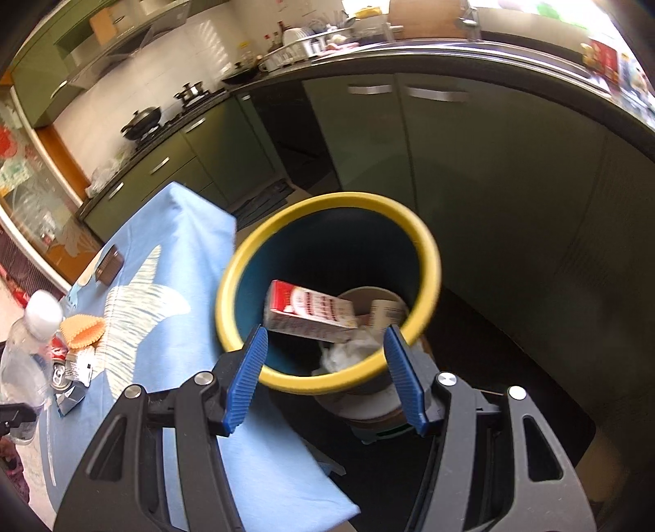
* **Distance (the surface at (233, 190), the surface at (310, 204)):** 1.49 m
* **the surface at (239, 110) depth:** 1.29 m
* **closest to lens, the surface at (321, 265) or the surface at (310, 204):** the surface at (310, 204)
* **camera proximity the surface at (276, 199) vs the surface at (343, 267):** the surface at (343, 267)
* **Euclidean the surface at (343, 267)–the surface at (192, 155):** 1.45 m
